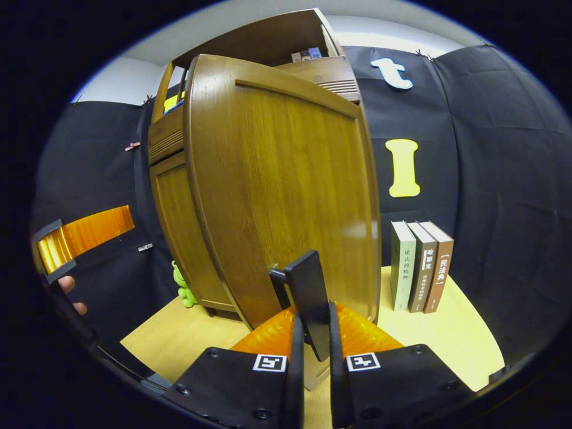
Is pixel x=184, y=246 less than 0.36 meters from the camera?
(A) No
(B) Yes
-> (A)
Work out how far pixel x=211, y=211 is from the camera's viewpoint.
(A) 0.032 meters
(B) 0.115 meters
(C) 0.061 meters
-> (B)
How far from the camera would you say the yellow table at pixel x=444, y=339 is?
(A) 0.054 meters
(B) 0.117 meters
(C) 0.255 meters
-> (C)
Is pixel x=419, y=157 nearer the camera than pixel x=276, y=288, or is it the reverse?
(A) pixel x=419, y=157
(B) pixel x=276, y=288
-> (B)
